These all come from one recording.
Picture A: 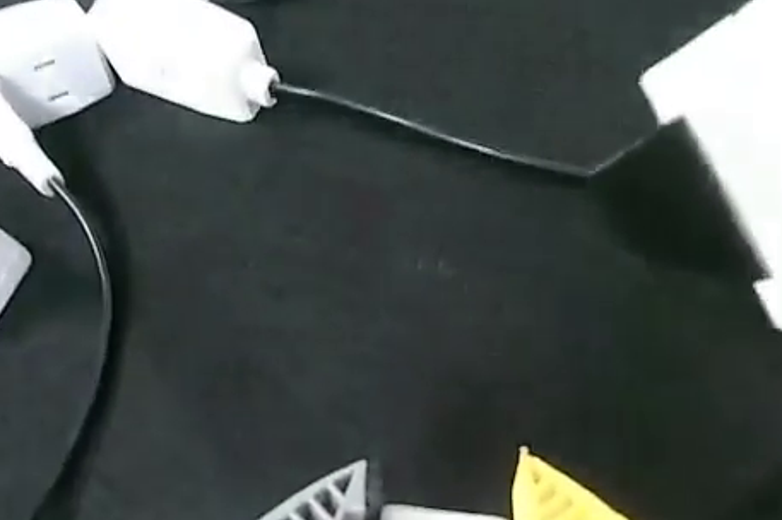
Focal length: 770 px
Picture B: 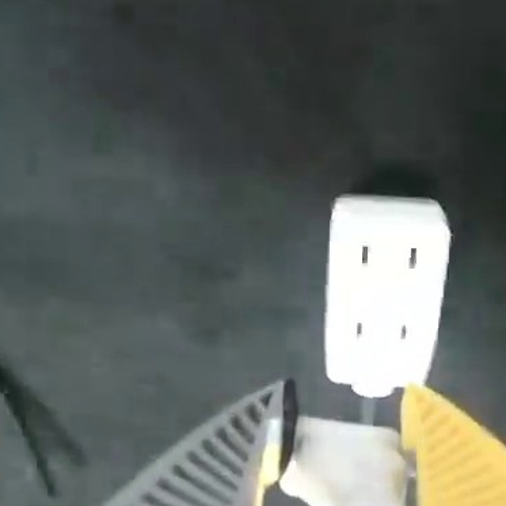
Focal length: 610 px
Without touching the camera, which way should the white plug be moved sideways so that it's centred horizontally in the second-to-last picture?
right

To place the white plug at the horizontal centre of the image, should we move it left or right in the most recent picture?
left

